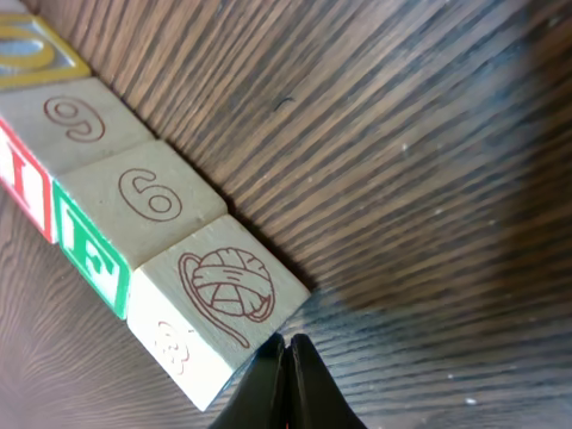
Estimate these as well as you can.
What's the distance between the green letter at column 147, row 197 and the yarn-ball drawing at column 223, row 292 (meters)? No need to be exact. As the crow flies, the green letter at column 147, row 197 to the yarn-ball drawing at column 223, row 292 is 0.03 meters.
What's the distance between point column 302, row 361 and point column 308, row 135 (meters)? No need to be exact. As the crow flies, point column 302, row 361 to point column 308, row 135 is 0.05 meters.
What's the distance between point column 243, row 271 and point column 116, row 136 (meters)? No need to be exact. As the crow flies, point column 243, row 271 to point column 116, row 136 is 0.05 meters.
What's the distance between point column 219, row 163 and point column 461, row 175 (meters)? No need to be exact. As the crow flies, point column 219, row 163 to point column 461, row 175 is 0.06 meters.
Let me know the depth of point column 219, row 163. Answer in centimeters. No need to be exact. Relative to the camera, point column 219, row 163 sits at a depth of 10 centimeters.
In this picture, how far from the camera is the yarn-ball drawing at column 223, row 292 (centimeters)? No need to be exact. The distance between the lens and the yarn-ball drawing at column 223, row 292 is 9 centimeters.
